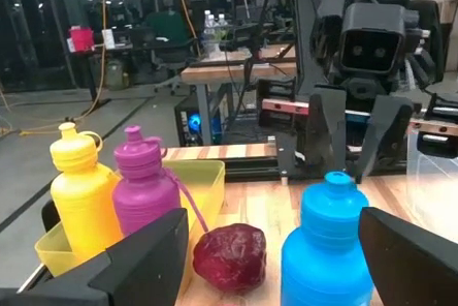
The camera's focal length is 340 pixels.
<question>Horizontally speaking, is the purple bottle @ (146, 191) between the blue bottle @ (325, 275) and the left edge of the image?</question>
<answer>yes</answer>
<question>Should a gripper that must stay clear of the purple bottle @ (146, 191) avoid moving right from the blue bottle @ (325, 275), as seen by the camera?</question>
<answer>no</answer>
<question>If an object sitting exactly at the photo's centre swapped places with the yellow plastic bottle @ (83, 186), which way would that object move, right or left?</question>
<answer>left</answer>
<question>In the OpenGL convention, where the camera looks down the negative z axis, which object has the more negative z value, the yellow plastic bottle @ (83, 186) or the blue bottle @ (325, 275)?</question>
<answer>the yellow plastic bottle</answer>
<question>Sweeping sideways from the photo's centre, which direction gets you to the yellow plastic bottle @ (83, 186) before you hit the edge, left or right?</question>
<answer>left</answer>
